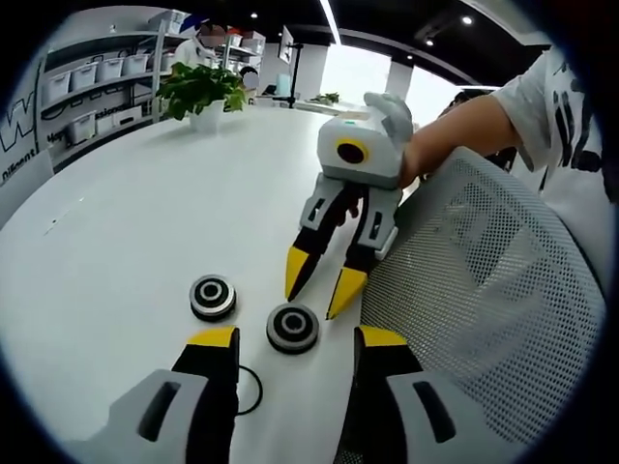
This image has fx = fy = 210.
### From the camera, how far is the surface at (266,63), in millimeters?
I'd say 3796 mm.

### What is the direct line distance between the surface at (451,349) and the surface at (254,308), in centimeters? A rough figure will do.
I'd say 18 cm.

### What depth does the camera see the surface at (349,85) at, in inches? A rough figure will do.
Looks like 158 in.

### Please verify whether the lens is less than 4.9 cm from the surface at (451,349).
nope

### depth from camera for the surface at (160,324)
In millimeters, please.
Somewhere near 140 mm.

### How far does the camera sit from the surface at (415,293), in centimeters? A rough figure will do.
Maybe 18 cm.

